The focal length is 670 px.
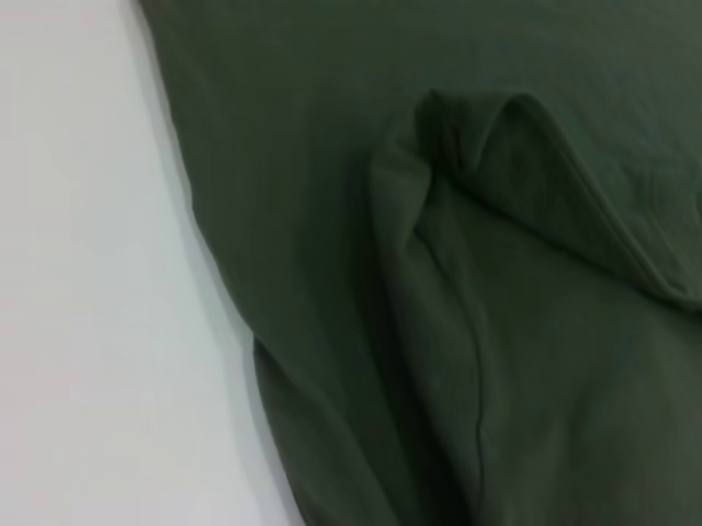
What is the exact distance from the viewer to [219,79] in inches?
11.36

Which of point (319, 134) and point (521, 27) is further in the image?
point (521, 27)

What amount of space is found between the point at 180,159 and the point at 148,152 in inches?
0.46

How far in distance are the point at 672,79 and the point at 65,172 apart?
1.221 feet

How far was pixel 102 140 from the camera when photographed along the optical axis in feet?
0.817

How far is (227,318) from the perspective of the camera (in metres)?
0.230

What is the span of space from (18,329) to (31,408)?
2.5cm

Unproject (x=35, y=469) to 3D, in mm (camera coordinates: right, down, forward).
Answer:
(-84, 55, 184)

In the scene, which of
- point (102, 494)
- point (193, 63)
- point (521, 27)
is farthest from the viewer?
point (521, 27)

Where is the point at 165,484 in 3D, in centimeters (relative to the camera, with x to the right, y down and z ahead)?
(-5.1, 6.3, 19.4)

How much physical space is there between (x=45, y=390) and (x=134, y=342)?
0.029 m

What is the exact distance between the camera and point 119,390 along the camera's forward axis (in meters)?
0.203

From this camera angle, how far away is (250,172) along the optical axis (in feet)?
0.881

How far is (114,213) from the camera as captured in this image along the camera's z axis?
23.5cm

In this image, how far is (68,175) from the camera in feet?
0.773

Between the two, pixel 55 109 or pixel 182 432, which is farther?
pixel 55 109

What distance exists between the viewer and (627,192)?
1.142ft
